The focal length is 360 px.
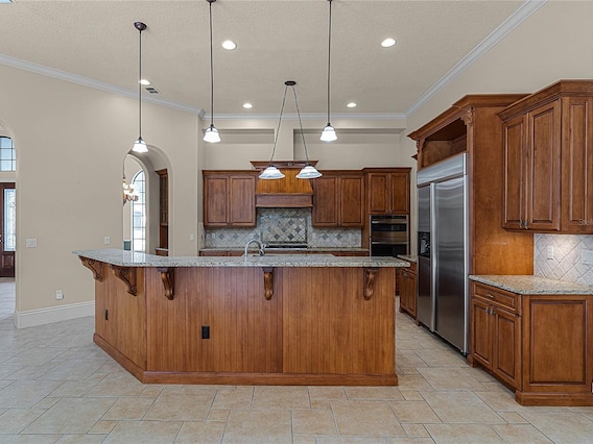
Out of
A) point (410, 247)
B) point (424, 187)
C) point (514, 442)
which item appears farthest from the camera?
point (410, 247)

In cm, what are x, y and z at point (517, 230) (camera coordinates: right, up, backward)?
(194, -8, -323)

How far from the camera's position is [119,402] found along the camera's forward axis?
8.74ft

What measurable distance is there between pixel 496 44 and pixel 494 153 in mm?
1413

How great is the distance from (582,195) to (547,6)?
1.80 meters

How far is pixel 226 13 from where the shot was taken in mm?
3464

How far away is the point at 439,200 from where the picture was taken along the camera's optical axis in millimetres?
4074

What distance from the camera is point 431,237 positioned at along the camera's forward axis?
165 inches

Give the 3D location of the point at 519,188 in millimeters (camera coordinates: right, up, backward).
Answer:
(1910, 292, -3149)

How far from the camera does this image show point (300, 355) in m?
3.04

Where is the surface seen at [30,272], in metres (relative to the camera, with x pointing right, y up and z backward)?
(-3.49, -0.66, -4.55)

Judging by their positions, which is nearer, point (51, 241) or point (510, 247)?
point (510, 247)

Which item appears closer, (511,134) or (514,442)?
(514,442)

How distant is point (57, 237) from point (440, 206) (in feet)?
16.2

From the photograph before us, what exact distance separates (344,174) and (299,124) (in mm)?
1278

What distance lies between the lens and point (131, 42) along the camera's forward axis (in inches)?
157

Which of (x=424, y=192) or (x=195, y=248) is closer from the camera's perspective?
(x=424, y=192)

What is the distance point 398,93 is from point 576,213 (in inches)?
143

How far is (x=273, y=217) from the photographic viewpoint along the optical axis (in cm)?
711

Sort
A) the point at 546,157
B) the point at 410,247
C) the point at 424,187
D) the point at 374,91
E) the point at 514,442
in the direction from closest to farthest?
the point at 514,442 < the point at 546,157 < the point at 424,187 < the point at 374,91 < the point at 410,247

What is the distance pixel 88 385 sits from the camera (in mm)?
2941

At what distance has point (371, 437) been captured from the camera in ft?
7.57

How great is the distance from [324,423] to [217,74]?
4.41m
